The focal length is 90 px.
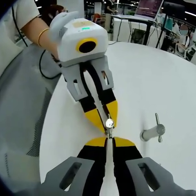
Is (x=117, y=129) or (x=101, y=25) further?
(x=101, y=25)

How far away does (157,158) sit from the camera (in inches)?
4.78

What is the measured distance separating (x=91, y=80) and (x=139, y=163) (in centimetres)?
23.7

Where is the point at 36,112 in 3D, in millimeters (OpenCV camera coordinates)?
(-198, 44, 221)

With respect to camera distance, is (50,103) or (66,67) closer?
(66,67)

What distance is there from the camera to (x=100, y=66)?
14.3 centimetres

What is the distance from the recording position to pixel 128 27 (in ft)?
4.163

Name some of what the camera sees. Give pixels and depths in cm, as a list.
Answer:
- held pin (109, 123): 11.9 cm
- thin silver cotter pin (109, 131): 11.9 cm

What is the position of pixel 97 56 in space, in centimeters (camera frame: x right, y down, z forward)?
(-0.2, -6.9, 13.4)

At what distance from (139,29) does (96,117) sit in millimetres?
2063

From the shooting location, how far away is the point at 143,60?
308 mm

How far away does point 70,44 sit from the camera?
84mm

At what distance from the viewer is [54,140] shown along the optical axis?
0.540ft

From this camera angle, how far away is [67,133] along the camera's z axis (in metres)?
0.173

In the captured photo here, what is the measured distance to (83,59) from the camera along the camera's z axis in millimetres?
126

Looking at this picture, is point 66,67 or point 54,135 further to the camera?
point 54,135

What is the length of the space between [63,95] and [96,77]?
129 mm

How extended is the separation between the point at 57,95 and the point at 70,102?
0.052m
